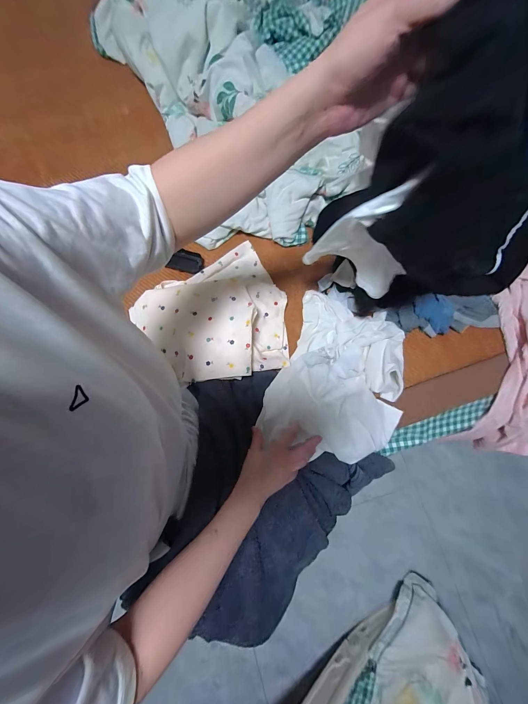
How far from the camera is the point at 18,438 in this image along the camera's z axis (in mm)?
182

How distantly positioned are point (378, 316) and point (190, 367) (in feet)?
1.47

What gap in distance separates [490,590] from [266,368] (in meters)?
1.22

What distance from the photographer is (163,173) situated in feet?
0.99

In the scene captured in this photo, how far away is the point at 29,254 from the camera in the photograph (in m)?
0.21

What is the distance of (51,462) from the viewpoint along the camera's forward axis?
19.4cm

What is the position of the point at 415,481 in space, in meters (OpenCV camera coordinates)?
(0.617, 0.528, 1.060)

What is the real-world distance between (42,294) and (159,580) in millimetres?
363

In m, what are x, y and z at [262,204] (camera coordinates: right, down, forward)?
(-0.003, -0.405, 0.713)

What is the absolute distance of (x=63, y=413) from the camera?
0.21m

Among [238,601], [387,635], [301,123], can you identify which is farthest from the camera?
[387,635]

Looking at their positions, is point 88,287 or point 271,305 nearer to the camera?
point 88,287

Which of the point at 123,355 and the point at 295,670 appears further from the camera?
the point at 295,670

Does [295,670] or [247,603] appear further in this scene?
[295,670]

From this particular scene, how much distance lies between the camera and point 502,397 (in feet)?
1.94

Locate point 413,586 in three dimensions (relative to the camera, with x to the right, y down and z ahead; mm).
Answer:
(535, 842, 933)

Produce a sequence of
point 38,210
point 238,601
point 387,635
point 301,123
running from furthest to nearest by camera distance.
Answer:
1. point 387,635
2. point 238,601
3. point 301,123
4. point 38,210

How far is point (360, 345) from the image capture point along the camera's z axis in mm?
591

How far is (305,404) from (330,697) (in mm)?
969

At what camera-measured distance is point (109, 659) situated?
0.844 feet

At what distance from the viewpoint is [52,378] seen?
0.683ft

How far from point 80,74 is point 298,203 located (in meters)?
0.77

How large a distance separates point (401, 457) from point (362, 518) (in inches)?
11.49
